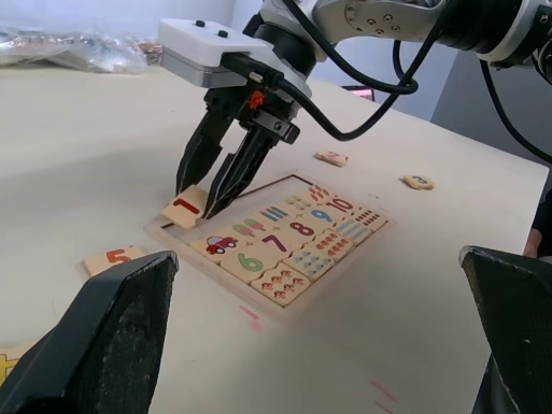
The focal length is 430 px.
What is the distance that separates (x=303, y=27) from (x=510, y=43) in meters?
0.134

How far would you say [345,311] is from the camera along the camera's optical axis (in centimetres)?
27.5

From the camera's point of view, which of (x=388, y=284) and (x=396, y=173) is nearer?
(x=388, y=284)

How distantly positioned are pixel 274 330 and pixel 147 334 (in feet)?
0.562

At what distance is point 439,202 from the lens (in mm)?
479

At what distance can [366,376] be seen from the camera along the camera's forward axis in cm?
23.0

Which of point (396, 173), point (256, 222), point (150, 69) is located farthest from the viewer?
point (150, 69)

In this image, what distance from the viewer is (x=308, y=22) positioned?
27.7cm

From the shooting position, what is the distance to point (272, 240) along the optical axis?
1.057 ft

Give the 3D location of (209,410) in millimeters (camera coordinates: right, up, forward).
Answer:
(-31, -93, 191)

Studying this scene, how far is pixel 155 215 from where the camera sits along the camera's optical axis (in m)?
0.320

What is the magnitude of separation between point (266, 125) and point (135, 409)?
237mm

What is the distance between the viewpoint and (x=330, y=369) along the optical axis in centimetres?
22.9

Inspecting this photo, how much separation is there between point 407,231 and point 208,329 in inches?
9.17

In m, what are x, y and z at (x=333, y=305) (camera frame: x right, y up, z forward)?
(0.037, -0.065, 0.277)

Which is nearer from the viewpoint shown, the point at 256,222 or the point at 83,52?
the point at 256,222

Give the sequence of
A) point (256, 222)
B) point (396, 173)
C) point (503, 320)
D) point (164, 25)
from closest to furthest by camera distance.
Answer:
point (503, 320)
point (164, 25)
point (256, 222)
point (396, 173)

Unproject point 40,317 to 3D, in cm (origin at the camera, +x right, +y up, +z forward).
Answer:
(-12.1, -5.7, 21.5)

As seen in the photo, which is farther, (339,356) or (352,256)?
(352,256)

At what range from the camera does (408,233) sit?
39.3 cm

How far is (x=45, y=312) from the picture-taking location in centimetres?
21.9

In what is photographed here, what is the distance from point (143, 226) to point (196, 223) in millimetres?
38

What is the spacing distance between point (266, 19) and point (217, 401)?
0.791 ft
